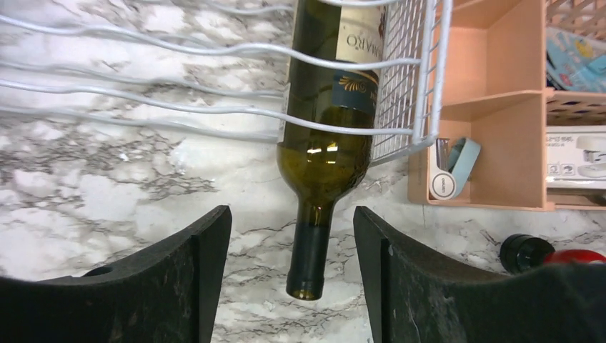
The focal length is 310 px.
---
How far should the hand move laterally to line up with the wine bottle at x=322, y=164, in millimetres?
18 right
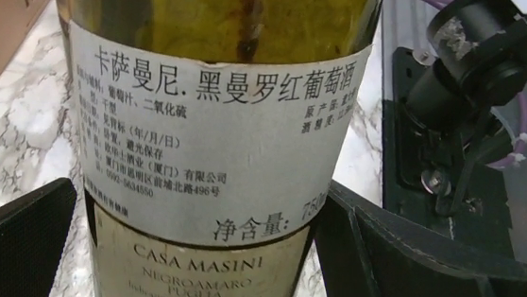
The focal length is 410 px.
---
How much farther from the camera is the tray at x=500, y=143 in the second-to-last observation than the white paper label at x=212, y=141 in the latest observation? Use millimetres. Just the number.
178
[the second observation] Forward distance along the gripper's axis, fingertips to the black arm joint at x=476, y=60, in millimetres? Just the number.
175
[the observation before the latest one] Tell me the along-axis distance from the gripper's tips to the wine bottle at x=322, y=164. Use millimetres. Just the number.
66
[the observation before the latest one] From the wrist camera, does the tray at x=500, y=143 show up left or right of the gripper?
right
